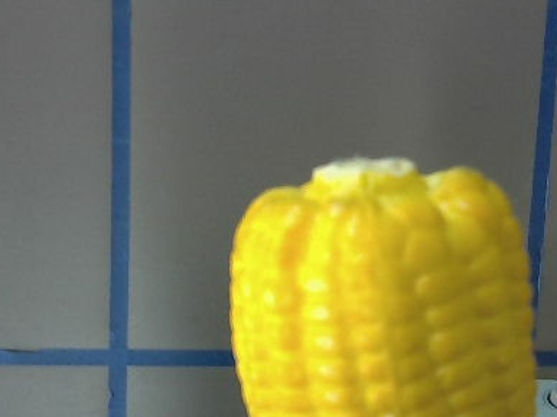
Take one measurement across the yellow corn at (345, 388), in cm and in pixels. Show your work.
True size ≈ 4.7 cm
Opposite edges: (243, 388), (533, 388)
Size in the image = 533 - 243 = 290 px
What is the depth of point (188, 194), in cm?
37.3
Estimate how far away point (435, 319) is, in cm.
9.8
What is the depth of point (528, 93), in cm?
39.1
